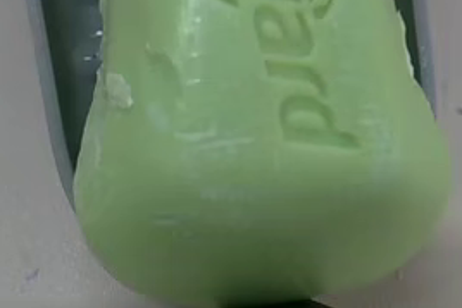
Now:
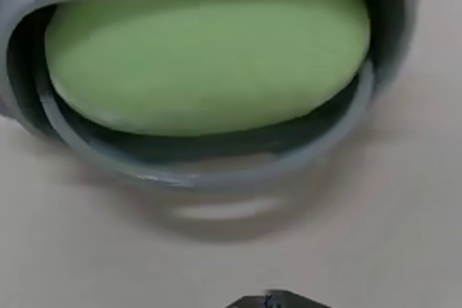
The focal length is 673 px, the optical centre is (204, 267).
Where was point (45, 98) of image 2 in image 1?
moved
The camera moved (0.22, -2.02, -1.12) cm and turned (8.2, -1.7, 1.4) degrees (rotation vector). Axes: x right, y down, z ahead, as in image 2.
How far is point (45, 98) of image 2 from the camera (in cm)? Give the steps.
In image 1: it moved, so can't triangulate
Depth by eye ≈ 10.7 cm
